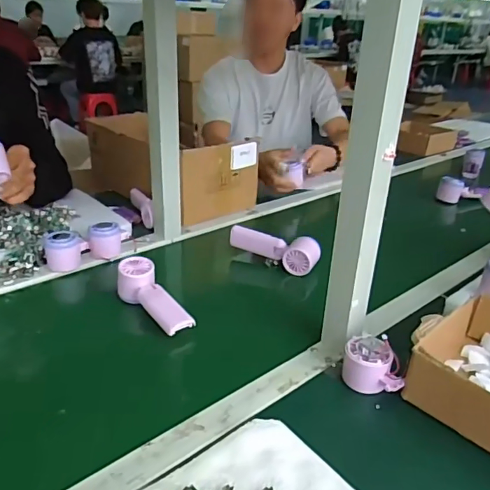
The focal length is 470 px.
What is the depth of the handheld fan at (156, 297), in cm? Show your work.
Edge pixels: (121, 260), (174, 334)
True span ~ 13.5 cm
Span in pixels = sqrt((174 - 121)**2 + (334 - 260)**2) = 91 px
Distance from the camera = focal length * true span / span in pixels = 470 * 13.5 / 91 = 69.7 cm
